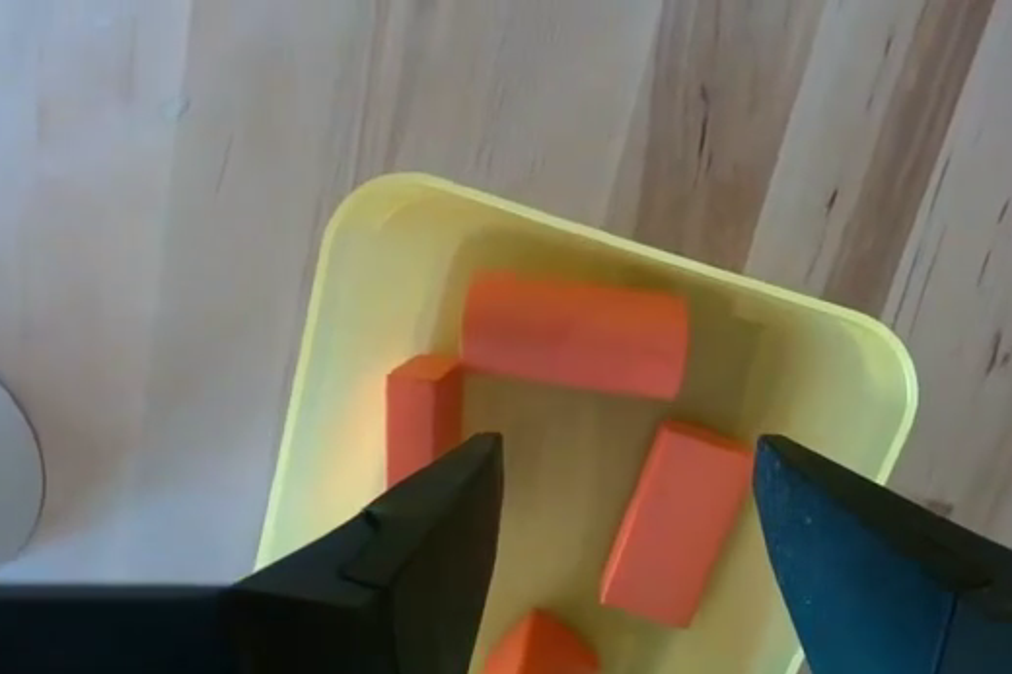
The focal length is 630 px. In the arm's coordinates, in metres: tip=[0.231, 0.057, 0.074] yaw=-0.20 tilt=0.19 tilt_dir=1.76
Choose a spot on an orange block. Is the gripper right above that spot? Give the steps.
Orange block: at (691, 487)
Going straight down, the gripper lands at: (637, 391)
Offset right in the image ≈ 0.015 m
Offset up in the image ≈ -0.031 m
Image right, in the arm's axes = (cos(yaw), sin(yaw)) = (cos(-0.20), sin(-0.20)) = (0.980, -0.199)
Image up, in the arm's axes = (-sin(yaw), cos(yaw)) = (0.199, 0.980)
Move = offset right × image right + offset up × image up = 0.015 × (0.980, -0.199) + (-0.031) × (0.199, 0.980) = (0.009, -0.033) m
New position = tip + move = (0.231, 0.057) + (0.009, -0.033) = (0.240, 0.024) m
Length of the move = √(0.009² + (-0.033)²) = 0.034 m
Lined up (within 0.02 m)? 0.034 ≥ 0.02, so no
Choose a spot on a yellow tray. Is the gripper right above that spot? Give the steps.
Yellow tray: at (800, 371)
Going straight down, the gripper lands at: (637, 391)
Offset right in the image ≈ 0.050 m
Offset up in the image ≈ -0.001 m
Image right, in the arm's axes = (cos(yaw), sin(yaw)) = (cos(-0.20), sin(-0.20)) = (0.980, -0.199)
Image up, in the arm's axes = (-sin(yaw), cos(yaw)) = (0.199, 0.980)
Move = offset right × image right + offset up × image up = 0.050 × (0.980, -0.199) + (-0.001) × (0.199, 0.980) = (0.049, -0.011) m
New position = tip + move = (0.231, 0.057) + (0.049, -0.011) = (0.280, 0.046) m
Length of the move = √(0.049² + (-0.011)²) = 0.050 m
Lined up (within 0.02 m)? 0.050 ≥ 0.02, so no
